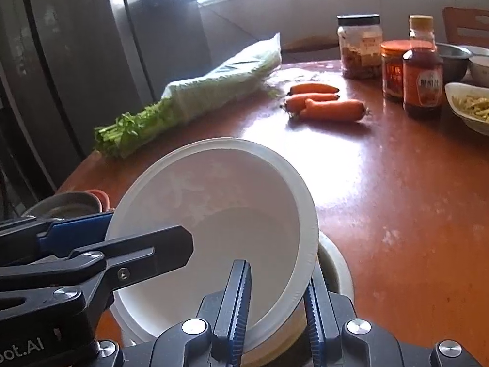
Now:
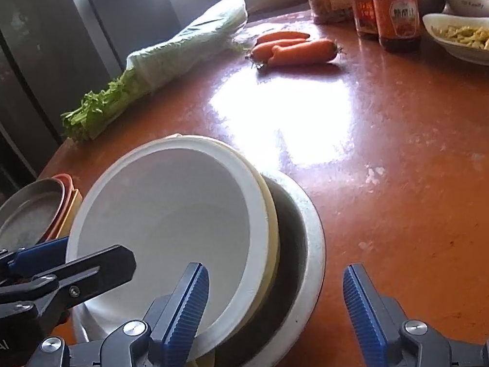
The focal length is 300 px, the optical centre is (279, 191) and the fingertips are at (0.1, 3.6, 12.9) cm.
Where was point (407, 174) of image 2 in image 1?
[418, 239]
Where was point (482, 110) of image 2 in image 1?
[488, 183]
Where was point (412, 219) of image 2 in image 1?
[418, 278]
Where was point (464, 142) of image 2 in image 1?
[468, 213]
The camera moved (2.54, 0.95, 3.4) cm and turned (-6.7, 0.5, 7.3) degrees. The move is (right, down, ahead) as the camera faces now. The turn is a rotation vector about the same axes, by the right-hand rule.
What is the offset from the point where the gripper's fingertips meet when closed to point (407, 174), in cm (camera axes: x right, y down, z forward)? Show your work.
Same point in image 1: (418, 239)
Lens distortion: too large to triangulate
Estimated depth ≈ 20.0 cm
Right of the camera ≈ 9.2 cm
Down from the camera ≈ -1.2 cm
From the fingertips = (right, down, depth) - fingertips = (9.2, -1.2, 20.0) - (0.1, 3.6, 12.9) = (9.1, -4.8, 7.1) cm
Is that point where the fingertips would close? no
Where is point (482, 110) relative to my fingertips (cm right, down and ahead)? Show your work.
Same point in image 1: (488, 183)
Lens distortion: too large to triangulate
Estimated depth ≈ 22.6 cm
Right of the camera ≈ 19.1 cm
Down from the camera ≈ -7.6 cm
From the fingertips = (right, down, depth) - fingertips = (19.1, -7.6, 22.6) - (0.1, 3.6, 12.9) = (19.0, -11.2, 9.7) cm
Is that point where the fingertips would close? no
